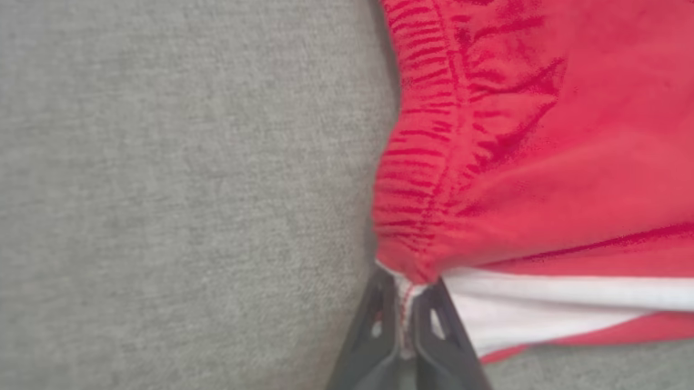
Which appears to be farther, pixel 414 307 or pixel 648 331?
pixel 648 331

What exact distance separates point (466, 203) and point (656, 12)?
0.12 metres

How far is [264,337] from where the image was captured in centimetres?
9.8

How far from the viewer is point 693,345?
0.363 ft

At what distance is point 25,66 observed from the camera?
11.5 cm

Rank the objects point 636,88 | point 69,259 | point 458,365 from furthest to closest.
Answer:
point 636,88 → point 69,259 → point 458,365

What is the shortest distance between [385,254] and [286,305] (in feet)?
0.08

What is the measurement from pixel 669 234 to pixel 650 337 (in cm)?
3.2

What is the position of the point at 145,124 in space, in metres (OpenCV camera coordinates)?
(-0.046, -0.016, 0.113)

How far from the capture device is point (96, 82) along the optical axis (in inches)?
4.56

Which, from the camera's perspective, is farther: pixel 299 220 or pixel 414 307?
pixel 299 220

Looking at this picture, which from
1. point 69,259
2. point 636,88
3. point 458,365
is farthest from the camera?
point 636,88

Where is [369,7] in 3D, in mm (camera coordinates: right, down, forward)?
(7, -57, 140)

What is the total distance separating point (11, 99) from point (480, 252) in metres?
0.11

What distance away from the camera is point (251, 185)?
11.0cm

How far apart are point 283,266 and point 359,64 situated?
0.06m

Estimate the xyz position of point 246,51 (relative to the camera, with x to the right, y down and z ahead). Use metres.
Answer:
(-0.026, -0.038, 0.126)

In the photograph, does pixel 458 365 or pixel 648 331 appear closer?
pixel 458 365

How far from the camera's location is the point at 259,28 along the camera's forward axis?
0.426ft

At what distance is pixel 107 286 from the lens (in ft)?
0.32

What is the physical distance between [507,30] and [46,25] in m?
0.12

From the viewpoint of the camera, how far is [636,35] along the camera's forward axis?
147 mm

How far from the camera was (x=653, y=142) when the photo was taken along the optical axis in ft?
0.42
